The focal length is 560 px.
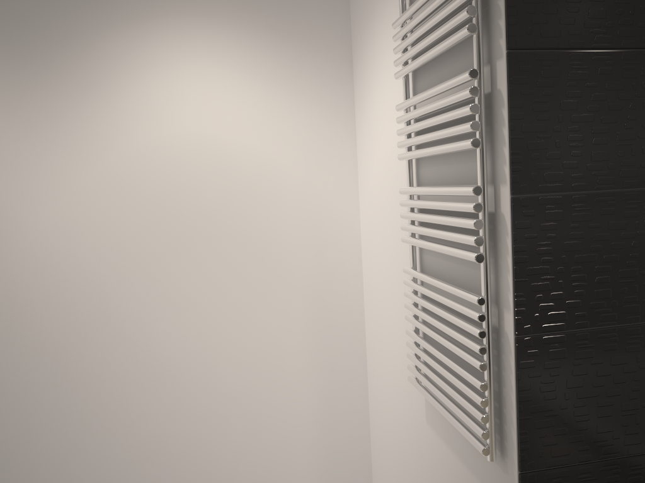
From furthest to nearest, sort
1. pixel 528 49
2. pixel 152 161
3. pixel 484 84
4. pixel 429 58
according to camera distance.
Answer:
pixel 152 161 → pixel 429 58 → pixel 484 84 → pixel 528 49

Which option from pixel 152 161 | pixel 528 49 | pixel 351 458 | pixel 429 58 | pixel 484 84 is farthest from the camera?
pixel 351 458

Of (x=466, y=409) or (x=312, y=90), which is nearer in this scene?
(x=466, y=409)

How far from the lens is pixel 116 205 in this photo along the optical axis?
2088 mm

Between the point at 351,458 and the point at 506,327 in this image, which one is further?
the point at 351,458

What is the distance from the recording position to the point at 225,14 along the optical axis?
6.95ft

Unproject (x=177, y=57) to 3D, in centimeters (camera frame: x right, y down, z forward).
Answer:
(-54, -62, 210)

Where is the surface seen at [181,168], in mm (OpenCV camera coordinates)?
(-537, -209, 2122)

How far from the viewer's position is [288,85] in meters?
2.18

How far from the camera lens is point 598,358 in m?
1.14

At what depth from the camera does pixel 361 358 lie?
230 cm

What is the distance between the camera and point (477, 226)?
3.73 feet

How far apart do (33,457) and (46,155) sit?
1.13 metres

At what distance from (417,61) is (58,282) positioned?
4.99 feet

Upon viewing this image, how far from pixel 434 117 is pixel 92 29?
140 centimetres

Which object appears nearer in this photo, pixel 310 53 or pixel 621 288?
pixel 621 288

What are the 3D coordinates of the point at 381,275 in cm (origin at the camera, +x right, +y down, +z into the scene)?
(21, 19, 201)

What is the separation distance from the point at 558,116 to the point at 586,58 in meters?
0.13

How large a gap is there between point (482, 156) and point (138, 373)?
160cm

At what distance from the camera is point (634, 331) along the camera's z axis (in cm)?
115

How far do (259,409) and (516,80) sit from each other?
167cm

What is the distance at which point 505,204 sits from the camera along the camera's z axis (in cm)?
111

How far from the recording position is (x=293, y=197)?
221 cm
